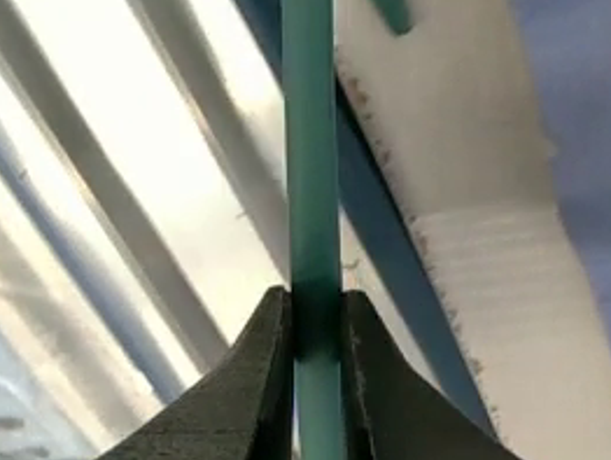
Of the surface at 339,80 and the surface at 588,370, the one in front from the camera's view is the surface at 339,80.
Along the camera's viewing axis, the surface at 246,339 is 11.8 centimeters out.
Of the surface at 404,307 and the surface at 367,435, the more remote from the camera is the surface at 404,307.
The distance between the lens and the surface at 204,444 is 8.4 centimeters.
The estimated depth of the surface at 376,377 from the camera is 10.4 centimeters.
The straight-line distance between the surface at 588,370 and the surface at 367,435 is 9.7 centimeters.
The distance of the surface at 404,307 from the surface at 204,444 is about 9.4 centimeters.
